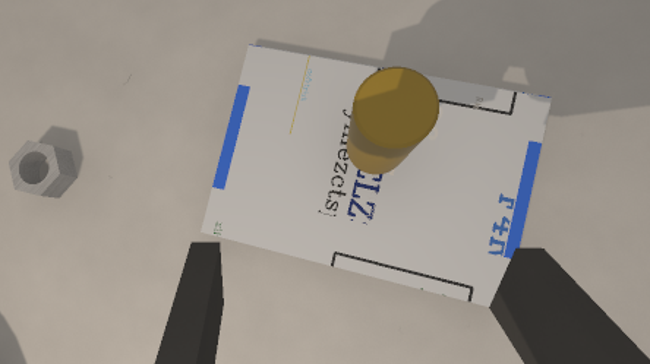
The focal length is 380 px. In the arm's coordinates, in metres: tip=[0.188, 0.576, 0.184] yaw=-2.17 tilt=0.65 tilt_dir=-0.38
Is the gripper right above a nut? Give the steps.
Nut: at (32, 164)
Where the gripper would land if lowered straight down: (347, 253)
Offset right in the picture ≈ -0.203 m
Offset up in the picture ≈ 0.052 m
Picture right, in the arm's axes = (cos(yaw), sin(yaw)) = (cos(-2.17), sin(-2.17)) = (-0.564, -0.826)
Picture up, in the arm's axes = (-sin(yaw), cos(yaw)) = (0.826, -0.564)
Move = offset right · picture right + offset up · picture up = -0.203 · (-0.564, -0.826) + 0.052 · (0.826, -0.564) = (0.157, 0.138) m
New position = tip + move = (0.188, 0.576) + (0.157, 0.138) = (0.345, 0.714) m
Distance to move = √(0.157² + 0.138²) = 0.209 m
Lined up (within 0.02 m)? 0.209 ≥ 0.02, so no
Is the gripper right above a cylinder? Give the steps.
Cylinder: at (390, 119)
Where the gripper would land if lowered straight down: (347, 253)
Offset right in the picture ≈ 0.014 m
Offset up in the picture ≈ 0.056 m
Picture right, in the arm's axes = (cos(yaw), sin(yaw)) = (cos(-2.17), sin(-2.17)) = (-0.564, -0.826)
Picture up, in the arm's axes = (-sin(yaw), cos(yaw)) = (0.826, -0.564)
Move = offset right · picture right + offset up · picture up = 0.014 · (-0.564, -0.826) + 0.056 · (0.826, -0.564) = (0.038, -0.043) m
New position = tip + move = (0.188, 0.576) + (0.038, -0.043) = (0.226, 0.533) m
Distance to move = √(0.038² + (-0.043)²) = 0.057 m
Lined up (within 0.02 m)? 0.057 ≥ 0.02, so no
